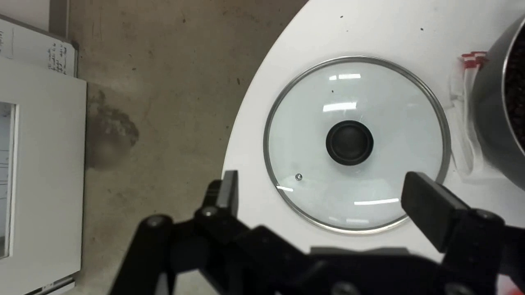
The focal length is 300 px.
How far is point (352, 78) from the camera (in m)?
0.434
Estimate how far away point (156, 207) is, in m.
1.420
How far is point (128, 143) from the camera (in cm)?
146.6
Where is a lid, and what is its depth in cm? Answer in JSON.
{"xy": [381, 151], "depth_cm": 41.9}
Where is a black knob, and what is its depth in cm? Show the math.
Pixel: (349, 143)
Edges: (325, 143), (373, 143)
Size in pixels = 373 − 325 = 48 px
Physical size ≈ 5.9 cm
Distance from the camera = focal length × physical size / size in pixels = 300 × 5.9 / 48 = 36.9 cm
